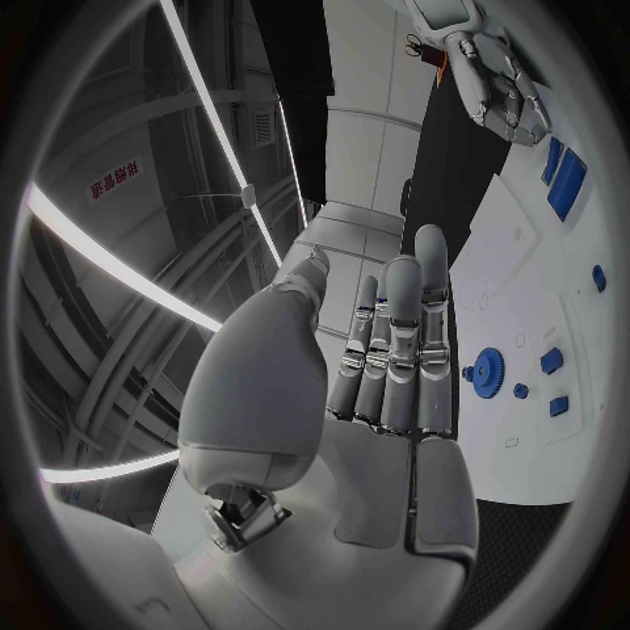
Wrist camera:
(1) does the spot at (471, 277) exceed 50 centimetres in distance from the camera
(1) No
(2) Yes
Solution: 1
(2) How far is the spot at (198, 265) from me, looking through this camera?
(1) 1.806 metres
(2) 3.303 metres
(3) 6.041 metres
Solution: 1
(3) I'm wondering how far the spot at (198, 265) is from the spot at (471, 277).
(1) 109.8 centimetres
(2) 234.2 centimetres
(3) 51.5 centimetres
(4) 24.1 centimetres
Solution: 2
